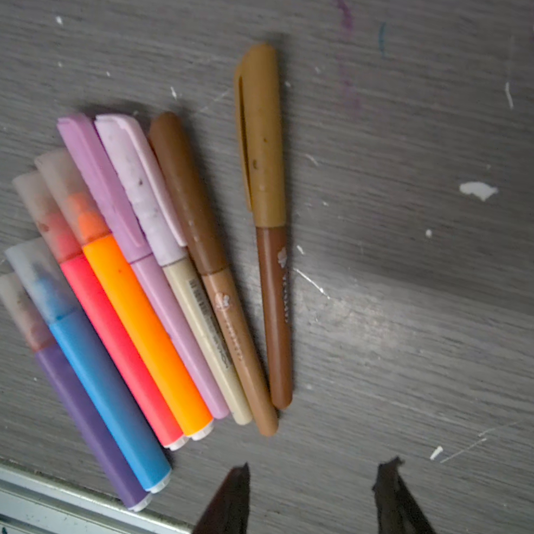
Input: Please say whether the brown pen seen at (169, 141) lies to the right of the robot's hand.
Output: No
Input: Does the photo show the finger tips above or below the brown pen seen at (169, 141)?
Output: Below
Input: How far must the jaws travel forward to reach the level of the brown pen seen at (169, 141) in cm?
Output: 8.2 cm
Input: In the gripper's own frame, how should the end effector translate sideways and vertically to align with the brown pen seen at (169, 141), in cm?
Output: 5.3 cm left / 6.8 cm up
